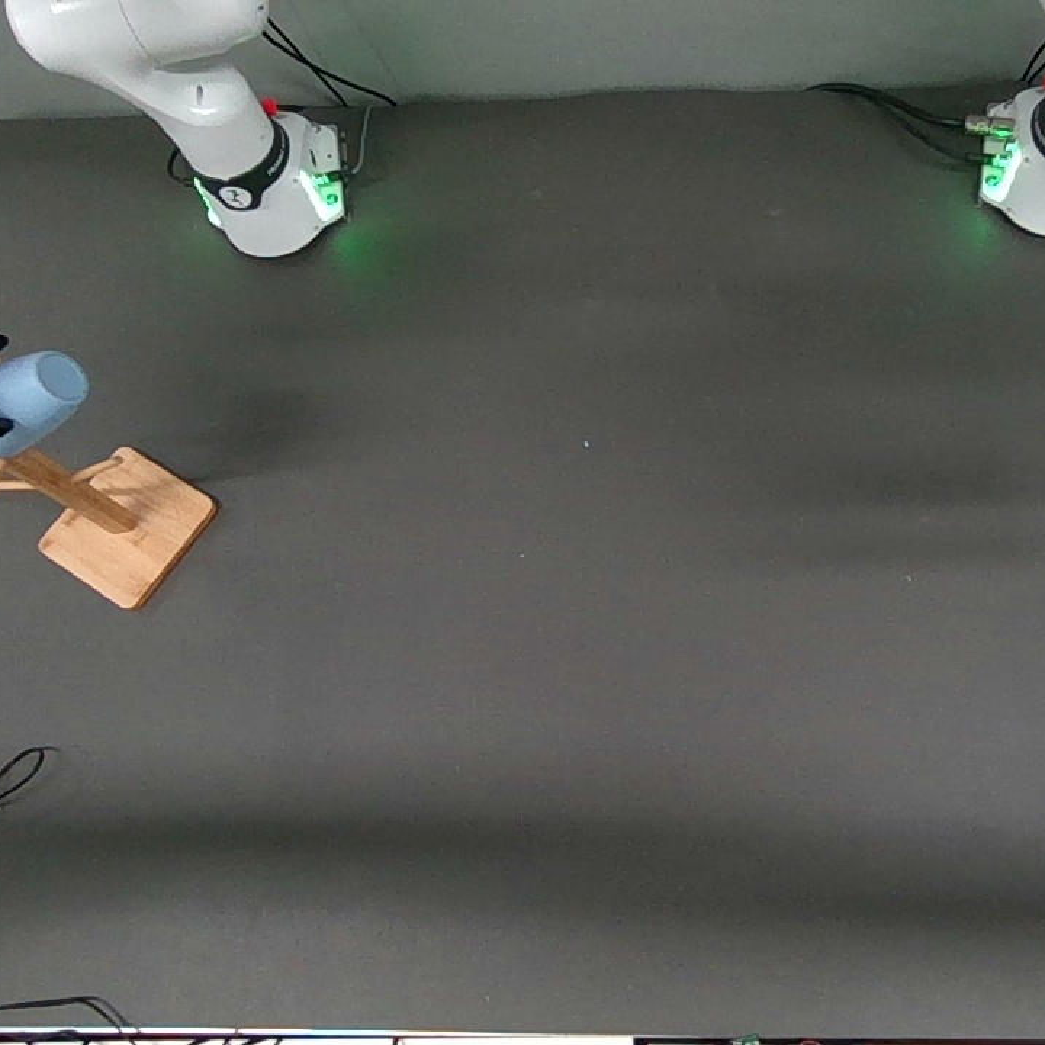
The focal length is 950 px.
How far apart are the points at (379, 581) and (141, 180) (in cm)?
70.7
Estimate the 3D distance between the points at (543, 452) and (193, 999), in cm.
68.5
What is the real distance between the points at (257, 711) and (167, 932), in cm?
23.4
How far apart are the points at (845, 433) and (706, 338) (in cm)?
21.2
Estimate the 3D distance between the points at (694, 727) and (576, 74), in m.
0.91
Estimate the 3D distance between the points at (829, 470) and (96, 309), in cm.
97.7
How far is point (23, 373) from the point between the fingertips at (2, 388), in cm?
5.4
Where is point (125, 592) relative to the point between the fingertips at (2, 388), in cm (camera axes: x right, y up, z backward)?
-2.1, -20.2, -24.3
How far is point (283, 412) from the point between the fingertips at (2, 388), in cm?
35.8
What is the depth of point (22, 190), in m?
1.33
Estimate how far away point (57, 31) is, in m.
0.93
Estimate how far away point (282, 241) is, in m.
1.24
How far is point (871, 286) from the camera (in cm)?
121.2
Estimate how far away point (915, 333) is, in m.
1.19
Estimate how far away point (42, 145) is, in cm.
135.3
